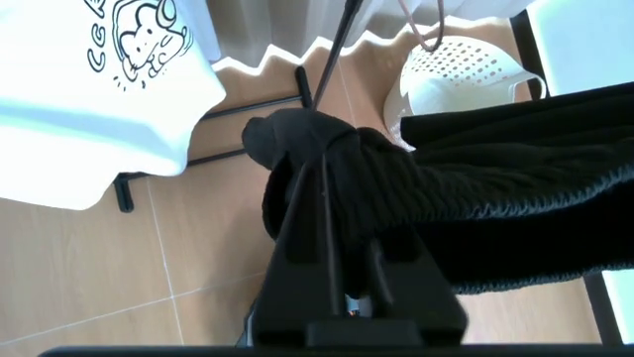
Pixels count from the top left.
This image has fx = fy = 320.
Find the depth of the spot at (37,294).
~44.7 inches
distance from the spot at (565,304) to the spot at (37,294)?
~81.9 inches
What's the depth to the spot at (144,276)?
~46.6 inches
